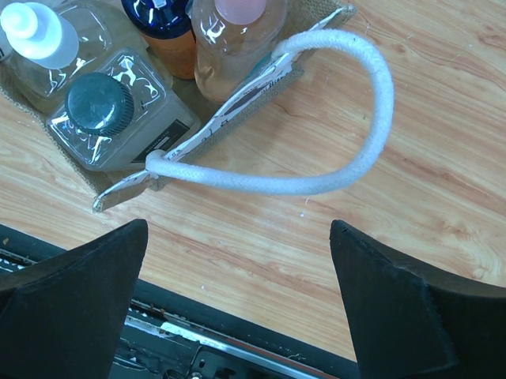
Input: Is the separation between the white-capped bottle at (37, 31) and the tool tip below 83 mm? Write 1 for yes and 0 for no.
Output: 0
